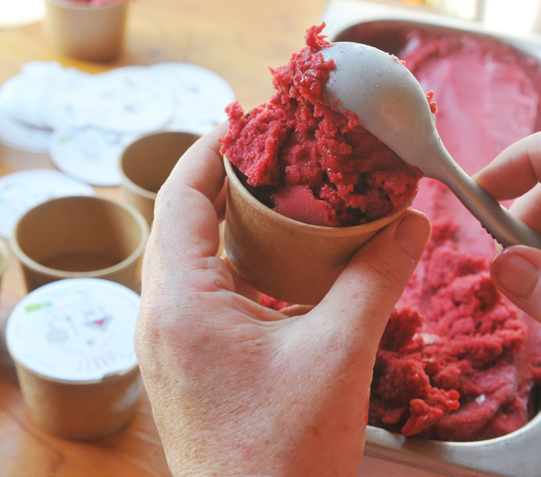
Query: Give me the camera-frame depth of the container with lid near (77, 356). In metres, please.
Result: Around 0.399 m
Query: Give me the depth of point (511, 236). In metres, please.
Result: Around 0.363 m
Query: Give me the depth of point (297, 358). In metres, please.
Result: Around 0.321 m
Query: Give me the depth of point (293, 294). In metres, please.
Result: Around 0.369 m
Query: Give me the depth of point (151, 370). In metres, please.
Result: Around 0.338 m
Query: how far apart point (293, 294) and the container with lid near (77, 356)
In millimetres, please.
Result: Around 116 mm
